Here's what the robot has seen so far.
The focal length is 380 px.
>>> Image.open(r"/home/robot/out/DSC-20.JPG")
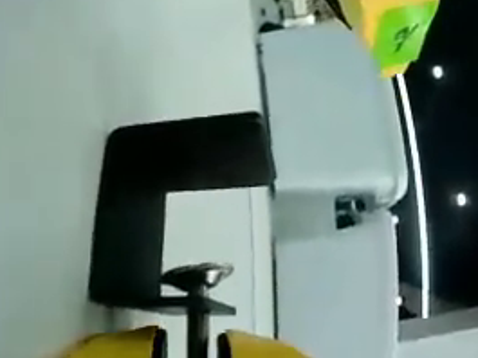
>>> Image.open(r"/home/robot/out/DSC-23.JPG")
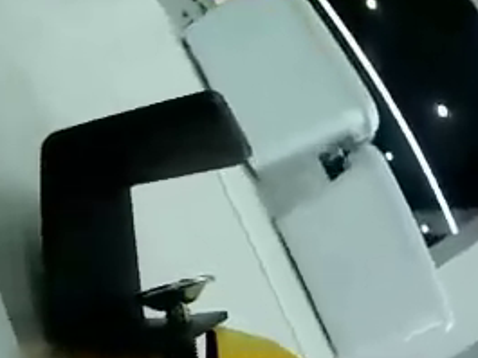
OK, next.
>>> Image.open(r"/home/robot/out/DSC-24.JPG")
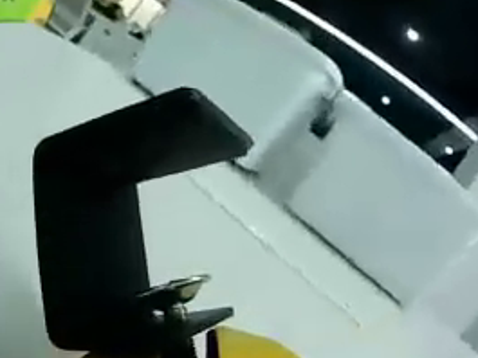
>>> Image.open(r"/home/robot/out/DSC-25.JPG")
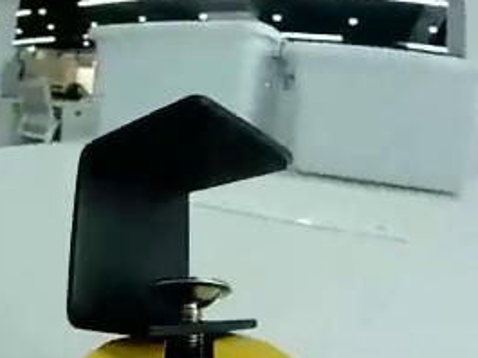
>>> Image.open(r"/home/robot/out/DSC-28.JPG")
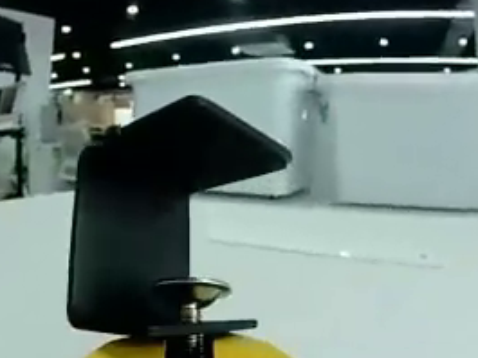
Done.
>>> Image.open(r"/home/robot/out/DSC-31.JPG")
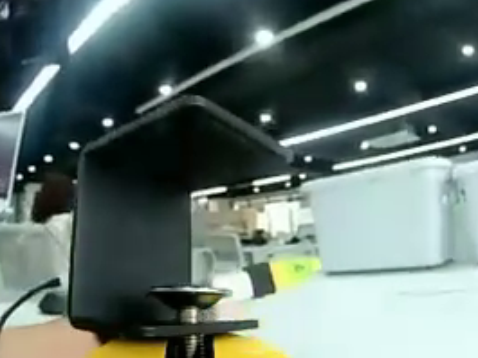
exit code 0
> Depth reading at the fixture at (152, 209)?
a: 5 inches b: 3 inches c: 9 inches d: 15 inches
a
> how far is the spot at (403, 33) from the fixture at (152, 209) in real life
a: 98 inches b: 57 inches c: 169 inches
c
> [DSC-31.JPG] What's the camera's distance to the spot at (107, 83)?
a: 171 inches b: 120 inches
a
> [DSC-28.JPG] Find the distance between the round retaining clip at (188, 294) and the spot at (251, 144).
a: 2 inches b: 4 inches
a
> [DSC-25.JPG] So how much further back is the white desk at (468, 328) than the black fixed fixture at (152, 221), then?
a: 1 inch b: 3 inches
b
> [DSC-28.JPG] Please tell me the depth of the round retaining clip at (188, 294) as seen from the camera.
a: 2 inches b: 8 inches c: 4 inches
c
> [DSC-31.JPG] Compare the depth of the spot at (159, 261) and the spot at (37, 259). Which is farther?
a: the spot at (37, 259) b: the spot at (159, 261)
a
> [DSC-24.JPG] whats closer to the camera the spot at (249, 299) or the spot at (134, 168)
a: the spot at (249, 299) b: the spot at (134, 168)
b
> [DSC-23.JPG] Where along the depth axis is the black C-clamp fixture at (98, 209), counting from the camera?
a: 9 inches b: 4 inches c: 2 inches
b
